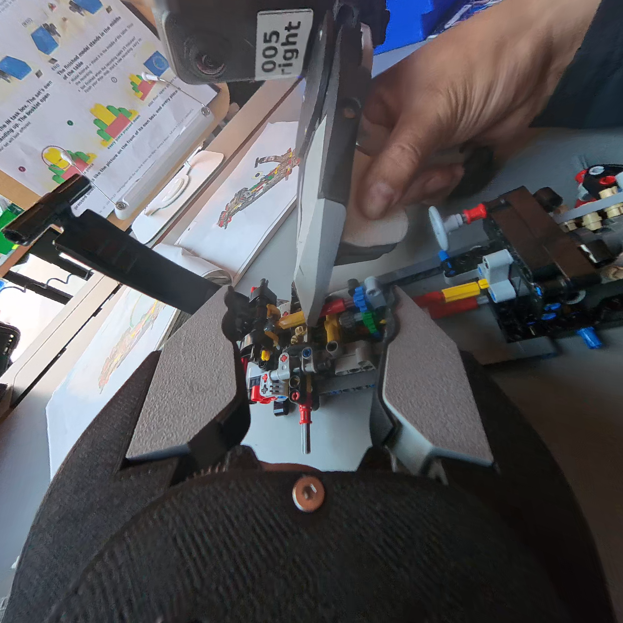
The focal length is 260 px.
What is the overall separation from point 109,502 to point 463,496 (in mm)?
70

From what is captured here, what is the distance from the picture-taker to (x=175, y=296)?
0.129m

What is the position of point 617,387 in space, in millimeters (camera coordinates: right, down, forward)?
(125, 31, 106)

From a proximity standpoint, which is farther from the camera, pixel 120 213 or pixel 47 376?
pixel 47 376

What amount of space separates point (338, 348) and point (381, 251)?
58 millimetres

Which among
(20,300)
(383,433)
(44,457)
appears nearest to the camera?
(383,433)

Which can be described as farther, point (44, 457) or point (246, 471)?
point (44, 457)

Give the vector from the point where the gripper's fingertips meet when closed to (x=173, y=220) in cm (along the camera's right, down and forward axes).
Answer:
(-24.4, -14.6, 30.9)

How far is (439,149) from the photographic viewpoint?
14.5 centimetres

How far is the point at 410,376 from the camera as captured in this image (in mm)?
79

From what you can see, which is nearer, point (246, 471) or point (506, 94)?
point (246, 471)

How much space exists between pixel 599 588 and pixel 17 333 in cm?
278.1

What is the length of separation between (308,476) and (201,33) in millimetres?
204

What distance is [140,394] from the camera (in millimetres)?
73

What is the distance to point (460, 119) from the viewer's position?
135mm

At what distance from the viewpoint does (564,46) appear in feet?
0.420

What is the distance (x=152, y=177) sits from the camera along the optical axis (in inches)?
14.75

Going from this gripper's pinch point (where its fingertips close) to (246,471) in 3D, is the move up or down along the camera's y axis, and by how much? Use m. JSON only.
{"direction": "down", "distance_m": 0.048}

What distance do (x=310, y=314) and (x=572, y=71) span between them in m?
0.181

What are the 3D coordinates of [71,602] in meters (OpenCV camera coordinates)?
(-0.035, 0.043, 0.038)

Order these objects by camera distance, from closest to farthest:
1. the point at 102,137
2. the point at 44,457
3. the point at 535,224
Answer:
the point at 535,224, the point at 44,457, the point at 102,137

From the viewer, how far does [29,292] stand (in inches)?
124.75

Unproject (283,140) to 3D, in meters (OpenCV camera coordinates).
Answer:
(-0.041, -0.248, 0.378)

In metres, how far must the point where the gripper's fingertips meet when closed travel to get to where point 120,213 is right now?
0.365

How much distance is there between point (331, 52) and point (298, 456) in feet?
0.704

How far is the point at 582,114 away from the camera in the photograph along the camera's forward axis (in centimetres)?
14.9

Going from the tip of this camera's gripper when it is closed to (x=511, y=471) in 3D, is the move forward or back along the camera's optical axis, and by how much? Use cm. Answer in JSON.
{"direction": "back", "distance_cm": 9.5}
